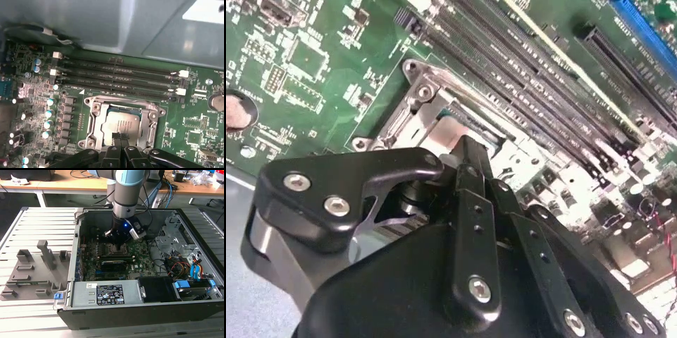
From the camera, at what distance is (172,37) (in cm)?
10.1

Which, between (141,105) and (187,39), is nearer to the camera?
(187,39)

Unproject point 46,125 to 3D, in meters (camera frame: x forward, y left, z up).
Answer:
(0.171, 0.081, -0.049)

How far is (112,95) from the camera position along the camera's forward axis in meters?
0.177

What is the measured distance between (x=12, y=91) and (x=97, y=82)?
0.113 metres

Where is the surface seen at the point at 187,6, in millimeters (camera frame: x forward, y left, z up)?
(62, -34, 36)

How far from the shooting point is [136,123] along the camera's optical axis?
0.169 m

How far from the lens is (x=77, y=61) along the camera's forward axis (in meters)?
0.176

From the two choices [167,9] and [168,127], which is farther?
[168,127]

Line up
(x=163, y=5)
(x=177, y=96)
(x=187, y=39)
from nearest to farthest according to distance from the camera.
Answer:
(x=163, y=5)
(x=187, y=39)
(x=177, y=96)

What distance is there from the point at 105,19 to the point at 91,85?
0.096 meters

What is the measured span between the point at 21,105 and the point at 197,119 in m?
0.228

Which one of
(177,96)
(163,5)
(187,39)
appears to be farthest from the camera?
(177,96)

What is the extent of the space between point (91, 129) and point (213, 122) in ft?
0.508

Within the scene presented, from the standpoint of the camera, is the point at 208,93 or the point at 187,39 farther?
the point at 208,93

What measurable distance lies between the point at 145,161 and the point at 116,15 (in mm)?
98

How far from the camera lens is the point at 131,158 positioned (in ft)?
0.325

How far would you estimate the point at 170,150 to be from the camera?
176 millimetres

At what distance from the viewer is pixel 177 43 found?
110 mm

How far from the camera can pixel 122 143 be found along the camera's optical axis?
0.131m

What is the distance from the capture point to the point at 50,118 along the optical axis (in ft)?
0.587

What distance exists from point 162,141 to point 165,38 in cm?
13.1

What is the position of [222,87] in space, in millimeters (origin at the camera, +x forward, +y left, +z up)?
(173, -140, -2)
